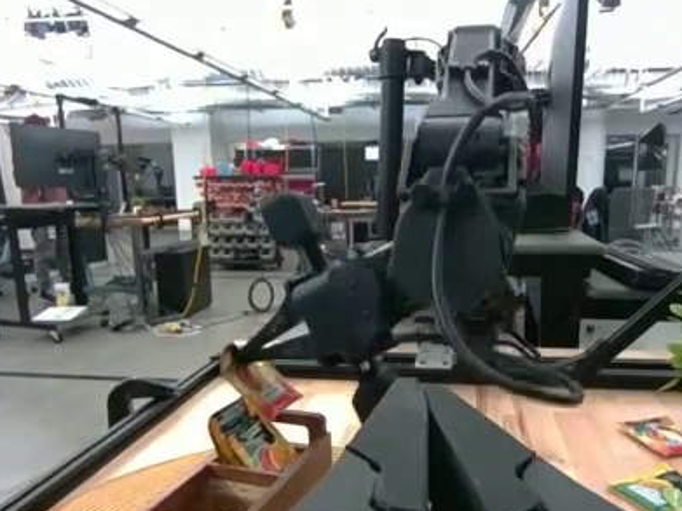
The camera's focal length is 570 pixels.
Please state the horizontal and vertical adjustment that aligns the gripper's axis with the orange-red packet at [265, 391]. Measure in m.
Left: 0.104 m / down: 0.167 m

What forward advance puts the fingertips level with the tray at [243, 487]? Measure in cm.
28.8 cm

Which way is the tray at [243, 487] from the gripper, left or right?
Left

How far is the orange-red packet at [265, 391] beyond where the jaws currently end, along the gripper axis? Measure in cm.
31.7 cm

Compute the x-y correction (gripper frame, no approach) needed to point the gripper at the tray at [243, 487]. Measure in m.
Left: 0.122 m / down: 0.240 m

